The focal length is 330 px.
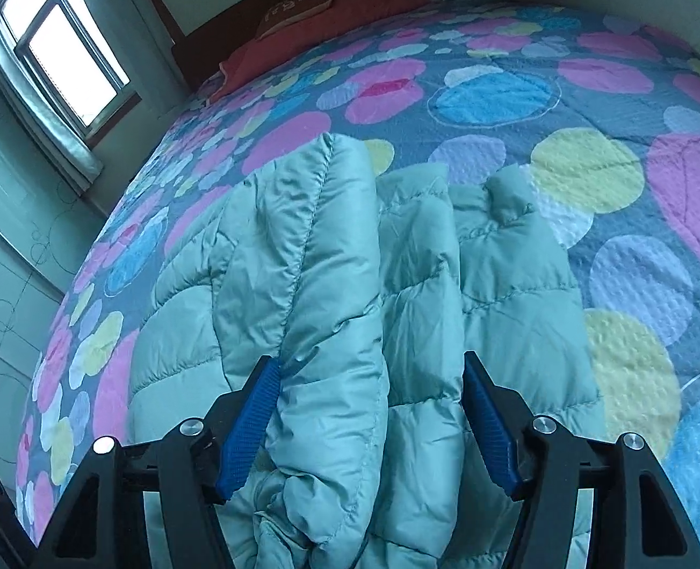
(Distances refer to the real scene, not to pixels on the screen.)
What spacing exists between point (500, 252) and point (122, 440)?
0.366 m

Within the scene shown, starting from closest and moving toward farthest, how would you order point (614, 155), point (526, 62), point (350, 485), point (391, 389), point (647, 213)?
point (350, 485) → point (391, 389) → point (647, 213) → point (614, 155) → point (526, 62)

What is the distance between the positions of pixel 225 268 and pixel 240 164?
1.316ft

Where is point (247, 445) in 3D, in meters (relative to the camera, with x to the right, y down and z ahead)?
(-0.029, 0.044, 0.080)

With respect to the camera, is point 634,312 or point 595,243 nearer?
point 634,312

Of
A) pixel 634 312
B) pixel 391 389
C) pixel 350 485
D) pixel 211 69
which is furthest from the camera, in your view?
pixel 211 69

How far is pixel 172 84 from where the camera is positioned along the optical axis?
4.364 feet

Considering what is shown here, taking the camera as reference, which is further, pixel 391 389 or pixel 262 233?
pixel 262 233

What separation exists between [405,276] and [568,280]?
0.235 ft

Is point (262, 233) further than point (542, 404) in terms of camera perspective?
Yes

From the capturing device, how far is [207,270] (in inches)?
6.23

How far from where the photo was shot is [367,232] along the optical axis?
12.9 centimetres

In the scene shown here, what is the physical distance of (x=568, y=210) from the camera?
0.192 m

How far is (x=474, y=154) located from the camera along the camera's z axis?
267 millimetres

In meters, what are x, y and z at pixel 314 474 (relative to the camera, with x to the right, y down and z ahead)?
(-0.012, 0.057, 0.088)

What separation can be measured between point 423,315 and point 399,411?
0.035 m

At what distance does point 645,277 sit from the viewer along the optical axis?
14.0 centimetres

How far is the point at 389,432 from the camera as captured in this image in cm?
10.1

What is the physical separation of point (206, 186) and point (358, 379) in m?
0.507

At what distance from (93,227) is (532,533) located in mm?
2805

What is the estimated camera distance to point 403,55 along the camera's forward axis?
0.514 meters

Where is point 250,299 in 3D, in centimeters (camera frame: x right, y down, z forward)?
(-4.1, 0.6, 13.3)

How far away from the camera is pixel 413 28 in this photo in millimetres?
652
